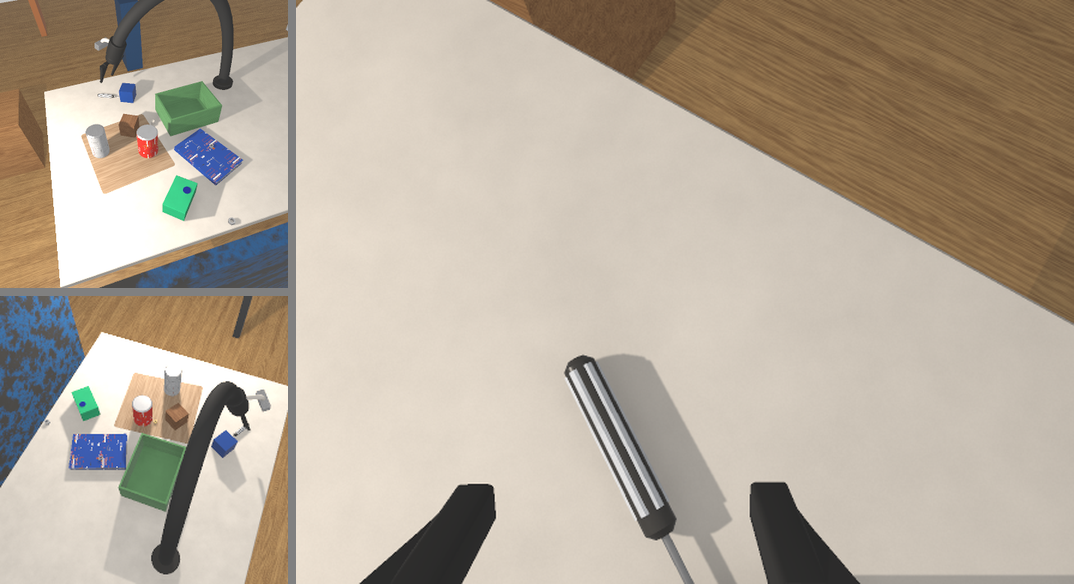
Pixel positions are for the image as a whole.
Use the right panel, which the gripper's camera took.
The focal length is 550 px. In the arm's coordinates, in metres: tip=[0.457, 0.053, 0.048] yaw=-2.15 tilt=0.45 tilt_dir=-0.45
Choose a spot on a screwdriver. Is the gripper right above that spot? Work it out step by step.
Screwdriver: at (627, 460)
Spot straight below the gripper: (654, 477)
Error right in the picture ≈ -0.009 m
Error up in the picture ≈ 0.007 m
Picture right, in the arm's axes = (cos(yaw), sin(yaw)) = (cos(-2.15), sin(-2.15)) = (-0.547, -0.837)
Picture up, in the arm's axes = (-sin(yaw), cos(yaw)) = (0.837, -0.547)
Move = error right · picture right + error up · picture up = -0.009 · (-0.547, -0.837) + 0.007 · (0.837, -0.547) = (0.011, 0.004) m
Target = tip + move = (0.457, 0.053) + (0.011, 0.004) = (0.468, 0.057) m
Length of the move = √(0.011² + 0.004²) = 0.012 m
Lined up (within 0.02 m)? 0.012 < 0.02, so yes
